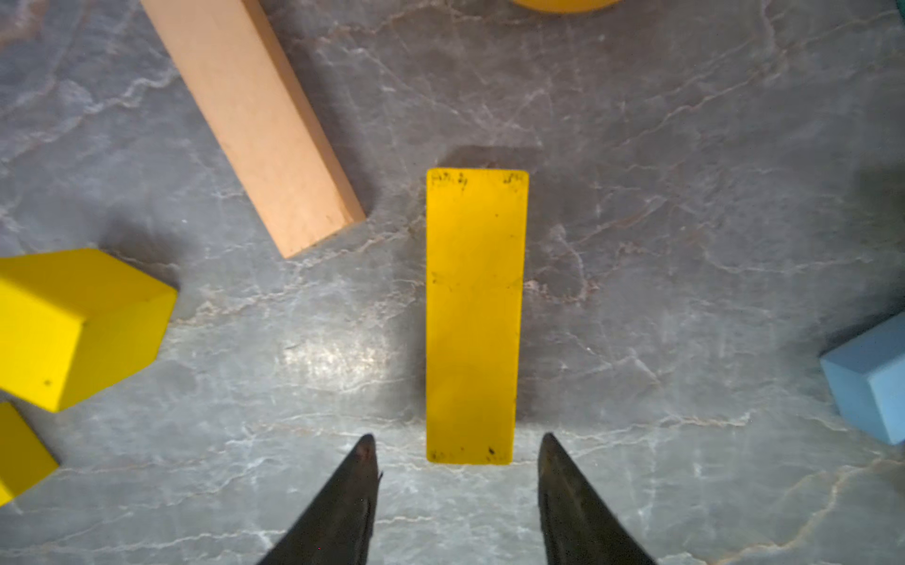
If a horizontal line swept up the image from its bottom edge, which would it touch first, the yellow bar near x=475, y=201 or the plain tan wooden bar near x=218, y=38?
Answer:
the yellow bar
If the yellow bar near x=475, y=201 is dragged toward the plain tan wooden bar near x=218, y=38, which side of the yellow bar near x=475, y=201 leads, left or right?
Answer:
left
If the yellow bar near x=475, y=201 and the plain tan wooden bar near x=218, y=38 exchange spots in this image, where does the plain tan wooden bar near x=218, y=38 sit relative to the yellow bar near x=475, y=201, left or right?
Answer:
right
